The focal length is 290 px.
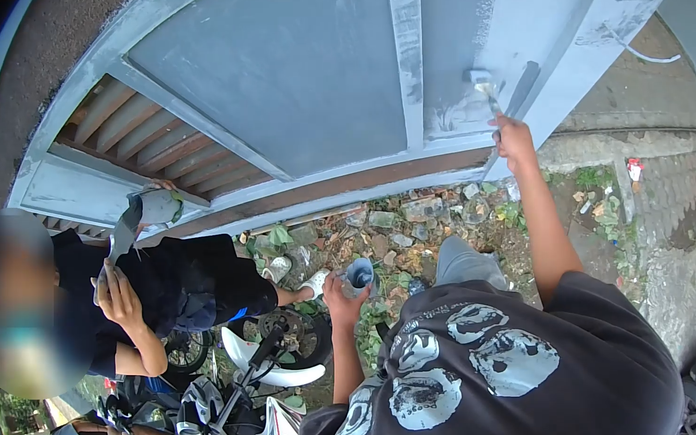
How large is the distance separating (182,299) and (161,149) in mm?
422

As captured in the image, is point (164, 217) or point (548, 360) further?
point (164, 217)

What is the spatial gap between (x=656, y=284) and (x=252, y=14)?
2.43 m

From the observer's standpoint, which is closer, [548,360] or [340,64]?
[548,360]

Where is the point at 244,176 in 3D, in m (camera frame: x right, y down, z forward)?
(-0.393, -0.156, 1.041)

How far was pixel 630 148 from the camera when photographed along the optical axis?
117.5cm

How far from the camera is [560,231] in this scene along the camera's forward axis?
1.237ft

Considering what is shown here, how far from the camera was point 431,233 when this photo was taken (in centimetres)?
143.2

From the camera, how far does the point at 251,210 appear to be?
4.714 ft

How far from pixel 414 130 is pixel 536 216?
50.9 centimetres

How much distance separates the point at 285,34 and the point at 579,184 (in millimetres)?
1726

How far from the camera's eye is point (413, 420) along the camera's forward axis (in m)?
0.22

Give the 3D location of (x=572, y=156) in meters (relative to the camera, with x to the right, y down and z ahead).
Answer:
(1.261, -0.381, 1.265)

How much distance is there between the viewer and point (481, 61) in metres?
0.54

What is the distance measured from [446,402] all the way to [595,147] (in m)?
1.83

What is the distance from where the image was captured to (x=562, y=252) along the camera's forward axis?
1.189 feet

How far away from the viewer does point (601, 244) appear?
126.5 cm

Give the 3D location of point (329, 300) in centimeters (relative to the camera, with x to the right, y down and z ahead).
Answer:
(-4.6, 19.2, 66.1)

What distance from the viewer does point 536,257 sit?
39.8cm

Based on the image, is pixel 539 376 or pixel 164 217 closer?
pixel 539 376

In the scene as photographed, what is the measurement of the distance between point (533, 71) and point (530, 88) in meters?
0.08
